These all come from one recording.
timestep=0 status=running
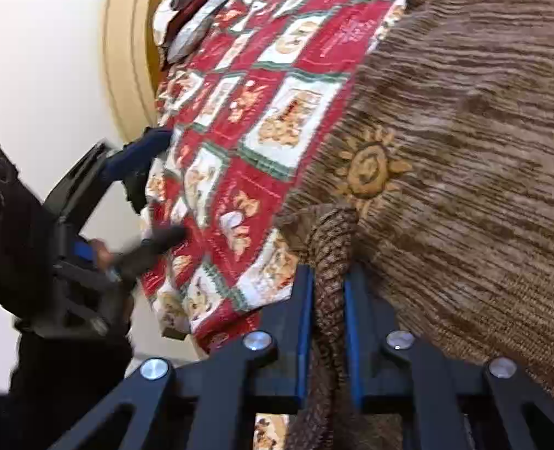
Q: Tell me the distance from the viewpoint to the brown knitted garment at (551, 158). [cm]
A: 8.8
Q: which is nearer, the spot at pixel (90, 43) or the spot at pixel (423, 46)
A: spot at pixel (423, 46)
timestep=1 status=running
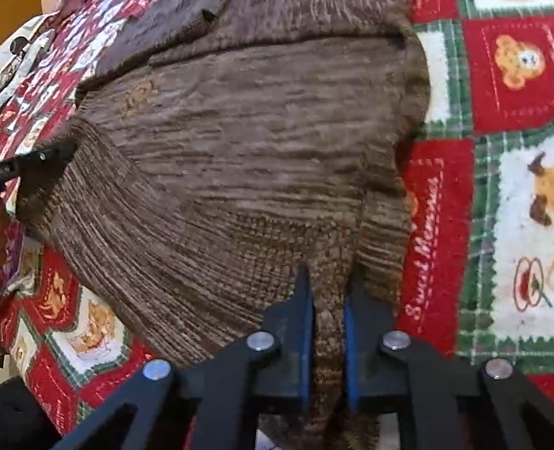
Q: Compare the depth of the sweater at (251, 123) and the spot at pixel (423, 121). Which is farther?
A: sweater at (251, 123)
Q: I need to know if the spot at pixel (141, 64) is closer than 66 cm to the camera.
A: Yes
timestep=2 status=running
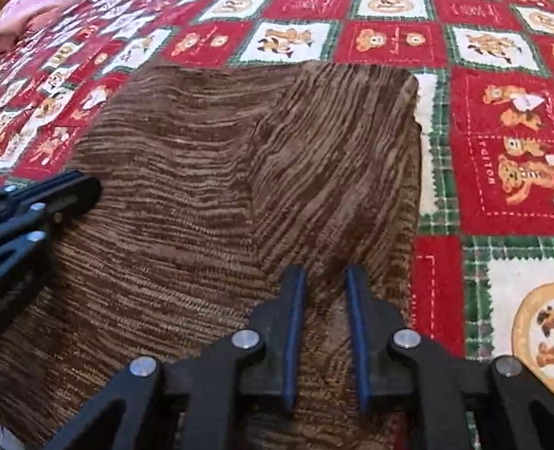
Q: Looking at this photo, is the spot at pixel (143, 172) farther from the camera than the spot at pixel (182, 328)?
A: Yes
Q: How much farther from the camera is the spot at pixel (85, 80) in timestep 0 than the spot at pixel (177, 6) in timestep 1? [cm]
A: 69.2
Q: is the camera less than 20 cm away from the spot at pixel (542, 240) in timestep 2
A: Yes
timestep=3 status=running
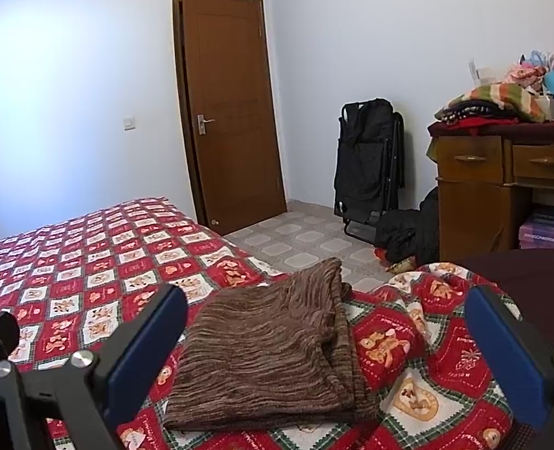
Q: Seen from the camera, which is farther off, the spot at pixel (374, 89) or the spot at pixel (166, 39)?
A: spot at pixel (166, 39)
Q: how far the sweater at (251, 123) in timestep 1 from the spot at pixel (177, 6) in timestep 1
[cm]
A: 27.8
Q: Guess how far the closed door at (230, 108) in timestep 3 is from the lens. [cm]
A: 268.7
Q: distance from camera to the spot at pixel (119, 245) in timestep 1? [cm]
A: 19.8
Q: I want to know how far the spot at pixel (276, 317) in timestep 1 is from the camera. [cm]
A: 9.1
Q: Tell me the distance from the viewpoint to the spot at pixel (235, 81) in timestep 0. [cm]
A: 37.9
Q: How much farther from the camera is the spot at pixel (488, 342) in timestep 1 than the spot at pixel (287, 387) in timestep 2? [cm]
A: 2.0
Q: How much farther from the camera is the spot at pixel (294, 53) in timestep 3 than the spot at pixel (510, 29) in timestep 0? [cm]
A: 244.4
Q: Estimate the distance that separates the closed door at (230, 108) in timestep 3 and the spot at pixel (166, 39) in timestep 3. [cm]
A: 82.0
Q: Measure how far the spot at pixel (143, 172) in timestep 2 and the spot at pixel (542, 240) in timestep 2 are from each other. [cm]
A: 20.0
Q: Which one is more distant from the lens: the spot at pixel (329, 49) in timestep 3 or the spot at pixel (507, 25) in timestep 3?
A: spot at pixel (329, 49) in timestep 3
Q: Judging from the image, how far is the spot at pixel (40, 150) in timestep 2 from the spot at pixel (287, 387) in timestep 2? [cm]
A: 32.7
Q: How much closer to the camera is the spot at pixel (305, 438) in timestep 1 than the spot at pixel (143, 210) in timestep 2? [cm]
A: 6.3
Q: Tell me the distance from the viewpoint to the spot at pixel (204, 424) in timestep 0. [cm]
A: 5.7
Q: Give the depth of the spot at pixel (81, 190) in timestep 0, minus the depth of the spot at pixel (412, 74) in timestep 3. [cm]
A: -146.9
